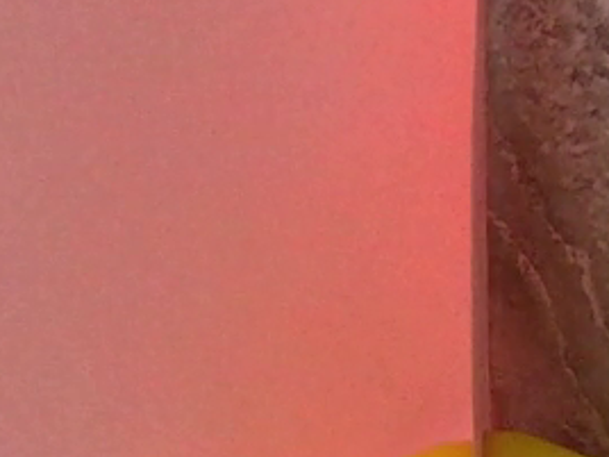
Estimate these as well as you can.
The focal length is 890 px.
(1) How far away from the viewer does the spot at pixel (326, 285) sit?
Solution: 9.5 cm.
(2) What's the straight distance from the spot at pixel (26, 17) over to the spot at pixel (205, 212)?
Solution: 3.1 cm.
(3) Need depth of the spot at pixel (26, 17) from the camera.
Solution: 10.6 cm.
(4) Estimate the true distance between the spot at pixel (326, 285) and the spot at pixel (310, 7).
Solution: 2.9 cm.
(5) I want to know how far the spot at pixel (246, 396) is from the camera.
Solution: 10.2 cm.
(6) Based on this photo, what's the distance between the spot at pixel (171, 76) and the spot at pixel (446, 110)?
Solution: 3.1 cm.
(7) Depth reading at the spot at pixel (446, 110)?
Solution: 8.6 cm.
